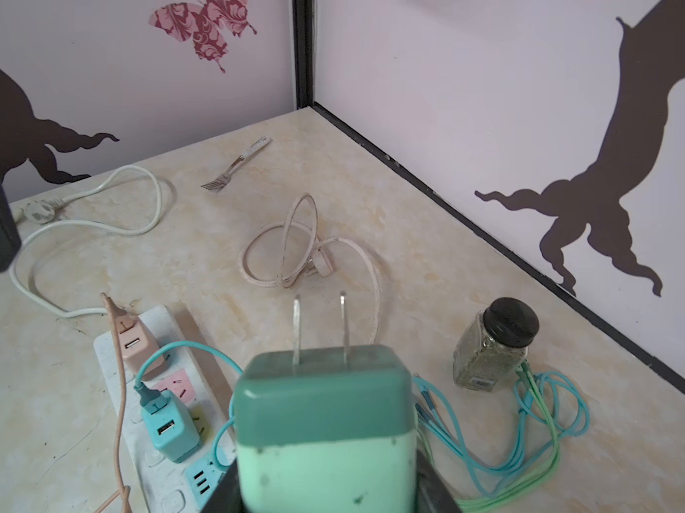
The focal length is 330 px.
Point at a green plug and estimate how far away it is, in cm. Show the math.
Pixel: (326, 460)
Edges: (236, 441), (416, 431)
Size in the image = √((416 − 236)² + (441 − 431)²) = 180 px
True size ≈ 4.0 cm
Distance = focal length × true size ÷ size in the image = 330 × 4.0 ÷ 180 = 7.3 cm
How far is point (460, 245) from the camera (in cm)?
48.9
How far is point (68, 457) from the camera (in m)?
0.310
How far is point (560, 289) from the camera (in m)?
0.472
